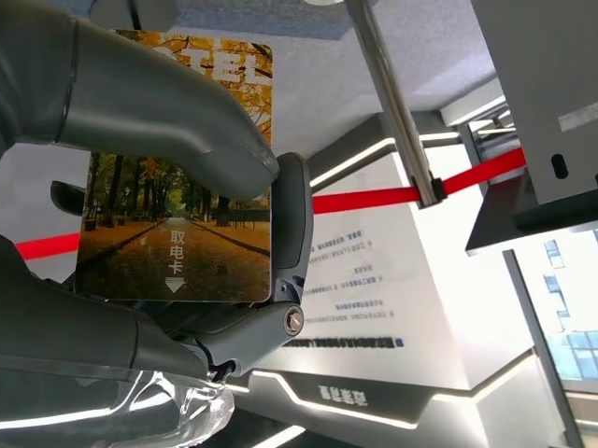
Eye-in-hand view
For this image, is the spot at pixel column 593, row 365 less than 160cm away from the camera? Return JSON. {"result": false}
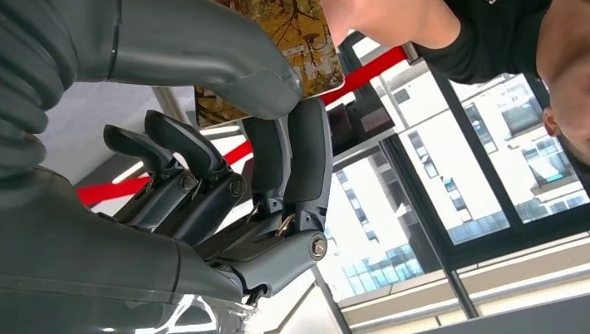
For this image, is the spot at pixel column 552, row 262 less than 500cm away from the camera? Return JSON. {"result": true}
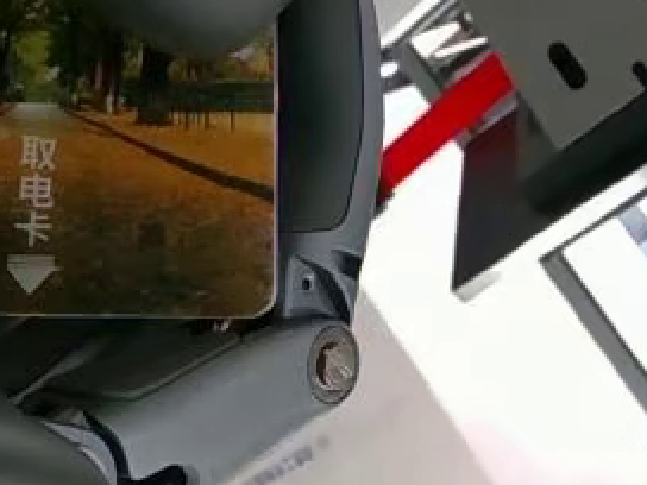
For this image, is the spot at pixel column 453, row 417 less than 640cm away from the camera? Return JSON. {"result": true}
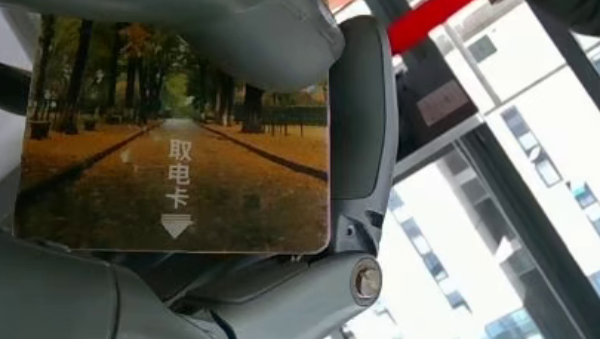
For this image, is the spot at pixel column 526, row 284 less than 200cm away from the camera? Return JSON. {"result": false}
